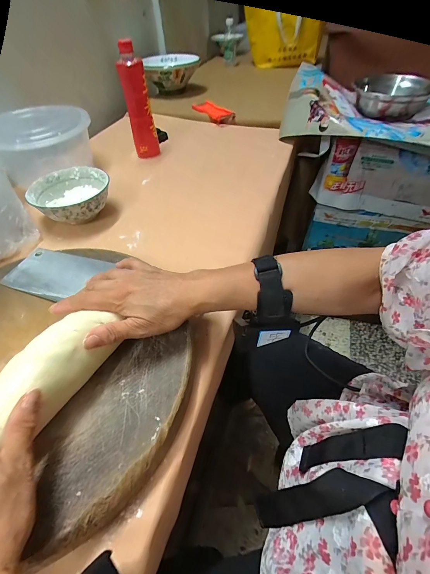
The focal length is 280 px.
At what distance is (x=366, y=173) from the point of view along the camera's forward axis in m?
0.742

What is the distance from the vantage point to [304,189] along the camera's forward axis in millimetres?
896

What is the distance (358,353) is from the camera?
3.626 ft

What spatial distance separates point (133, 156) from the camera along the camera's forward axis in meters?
0.775

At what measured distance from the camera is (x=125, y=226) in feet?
1.710

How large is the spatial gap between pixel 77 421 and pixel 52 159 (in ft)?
2.188

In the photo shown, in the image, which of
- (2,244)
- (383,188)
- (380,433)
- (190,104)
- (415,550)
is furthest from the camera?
(190,104)

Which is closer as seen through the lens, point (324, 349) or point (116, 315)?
point (116, 315)

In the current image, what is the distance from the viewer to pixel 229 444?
850 millimetres

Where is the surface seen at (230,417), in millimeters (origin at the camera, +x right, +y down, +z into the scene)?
(50, 416, 882)

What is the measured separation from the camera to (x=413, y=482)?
18.9cm

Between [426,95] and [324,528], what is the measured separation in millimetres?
891

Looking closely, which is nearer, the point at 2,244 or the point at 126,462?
the point at 126,462

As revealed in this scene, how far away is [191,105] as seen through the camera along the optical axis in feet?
3.070

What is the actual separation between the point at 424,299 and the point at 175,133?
2.579ft

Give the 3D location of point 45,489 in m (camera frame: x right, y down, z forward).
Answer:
(-0.139, 0.166, 0.226)

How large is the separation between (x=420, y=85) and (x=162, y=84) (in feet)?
2.673

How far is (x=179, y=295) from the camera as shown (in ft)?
0.919

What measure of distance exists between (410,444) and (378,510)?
0.062 m

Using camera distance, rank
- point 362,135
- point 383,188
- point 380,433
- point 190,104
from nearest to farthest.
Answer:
point 380,433 < point 362,135 < point 383,188 < point 190,104

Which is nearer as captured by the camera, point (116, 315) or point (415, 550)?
point (415, 550)

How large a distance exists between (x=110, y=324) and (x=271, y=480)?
844 millimetres

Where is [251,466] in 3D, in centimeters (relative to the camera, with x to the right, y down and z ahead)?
(11.4, 56.2, 86.3)
